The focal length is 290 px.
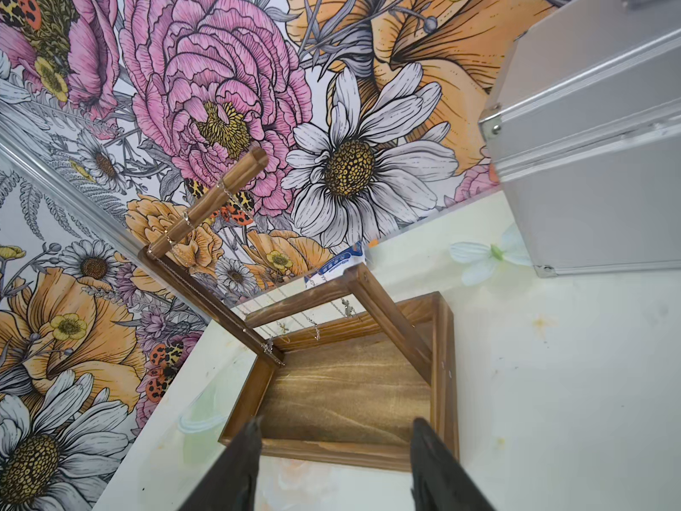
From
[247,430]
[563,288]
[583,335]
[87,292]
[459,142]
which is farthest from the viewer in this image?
[87,292]

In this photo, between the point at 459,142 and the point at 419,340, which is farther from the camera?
the point at 459,142

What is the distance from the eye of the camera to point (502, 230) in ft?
1.176

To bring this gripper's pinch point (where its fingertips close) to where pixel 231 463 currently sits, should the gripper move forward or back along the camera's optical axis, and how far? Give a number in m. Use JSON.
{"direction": "back", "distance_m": 0.024}

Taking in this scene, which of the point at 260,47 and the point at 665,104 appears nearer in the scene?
the point at 665,104

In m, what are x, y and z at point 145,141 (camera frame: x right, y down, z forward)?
(-0.385, -0.208, 0.561)

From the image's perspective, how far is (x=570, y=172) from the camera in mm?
210

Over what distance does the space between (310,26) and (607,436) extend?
18.99 inches

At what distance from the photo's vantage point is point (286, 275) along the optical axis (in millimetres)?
716

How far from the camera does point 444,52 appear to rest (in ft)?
1.201

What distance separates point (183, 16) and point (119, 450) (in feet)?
2.656

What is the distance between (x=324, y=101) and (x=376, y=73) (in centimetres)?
8.4

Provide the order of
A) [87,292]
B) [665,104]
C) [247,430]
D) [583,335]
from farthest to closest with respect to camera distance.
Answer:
[87,292], [583,335], [665,104], [247,430]

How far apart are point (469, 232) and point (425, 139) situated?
14.5 cm

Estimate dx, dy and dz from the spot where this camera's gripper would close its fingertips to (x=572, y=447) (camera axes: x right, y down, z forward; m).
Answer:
(0.156, 0.064, 0.095)

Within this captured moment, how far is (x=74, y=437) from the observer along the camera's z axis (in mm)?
576

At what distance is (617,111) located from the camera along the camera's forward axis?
0.577 ft

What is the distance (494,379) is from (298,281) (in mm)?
446

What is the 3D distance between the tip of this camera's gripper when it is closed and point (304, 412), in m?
0.294

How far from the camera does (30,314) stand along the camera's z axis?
0.586 meters

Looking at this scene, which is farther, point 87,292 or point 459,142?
point 87,292

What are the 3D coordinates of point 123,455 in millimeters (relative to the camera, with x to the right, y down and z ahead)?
(-495, 424, 622)

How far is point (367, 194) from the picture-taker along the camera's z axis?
515 mm

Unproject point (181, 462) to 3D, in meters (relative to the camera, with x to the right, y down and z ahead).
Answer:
(-0.261, 0.316, 0.450)

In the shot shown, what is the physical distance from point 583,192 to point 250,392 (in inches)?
17.15

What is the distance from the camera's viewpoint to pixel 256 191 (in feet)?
1.876

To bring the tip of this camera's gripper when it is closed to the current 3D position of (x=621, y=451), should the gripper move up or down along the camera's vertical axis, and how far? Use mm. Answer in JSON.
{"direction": "down", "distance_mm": 58}
